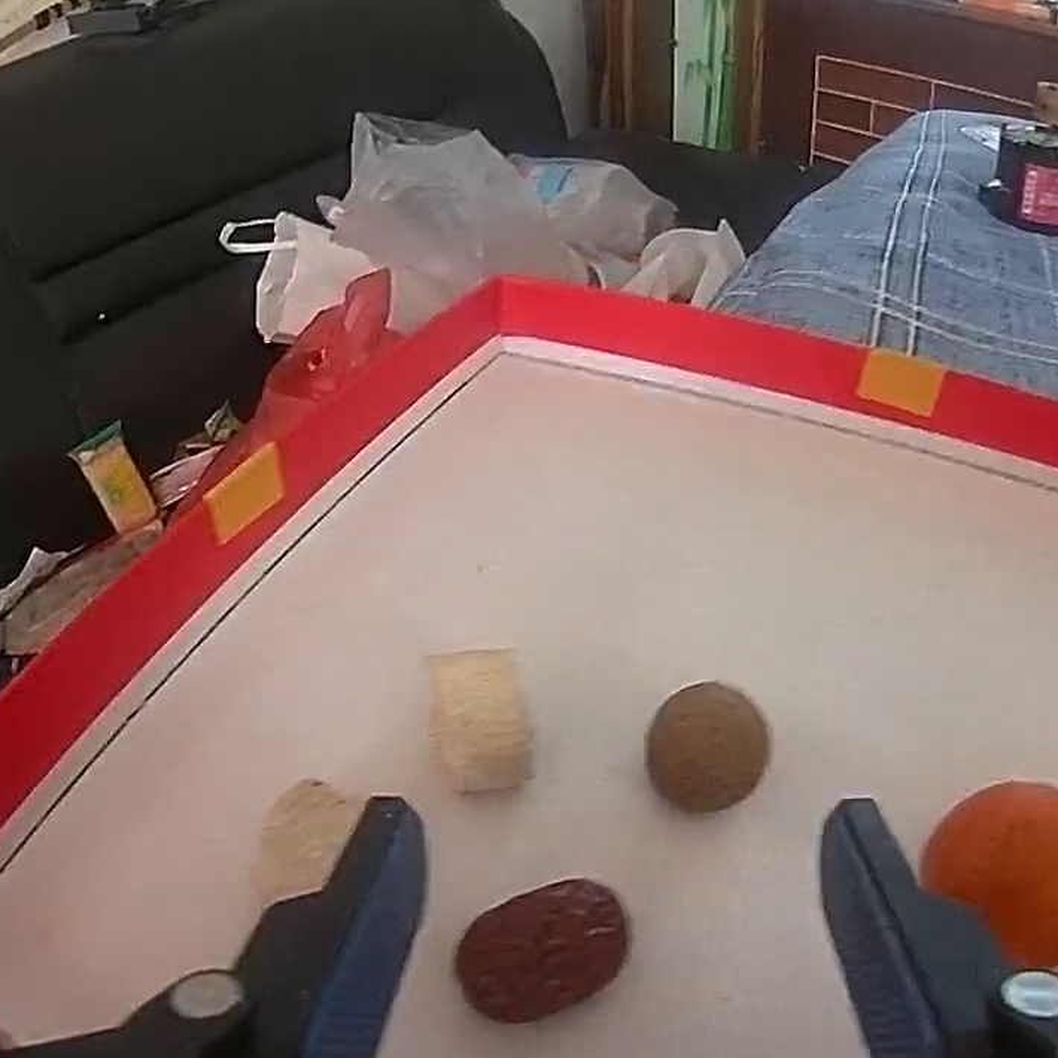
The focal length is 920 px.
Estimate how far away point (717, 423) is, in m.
0.271
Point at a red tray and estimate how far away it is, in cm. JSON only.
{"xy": [1021, 415], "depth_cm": 25.9}
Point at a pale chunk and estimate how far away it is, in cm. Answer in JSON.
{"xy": [485, 723], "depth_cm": 15.7}
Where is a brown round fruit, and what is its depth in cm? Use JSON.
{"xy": [708, 745], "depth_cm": 15.7}
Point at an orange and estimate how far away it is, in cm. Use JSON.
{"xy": [1024, 865], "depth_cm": 12.7}
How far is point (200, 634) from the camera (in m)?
0.185
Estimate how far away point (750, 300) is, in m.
0.363
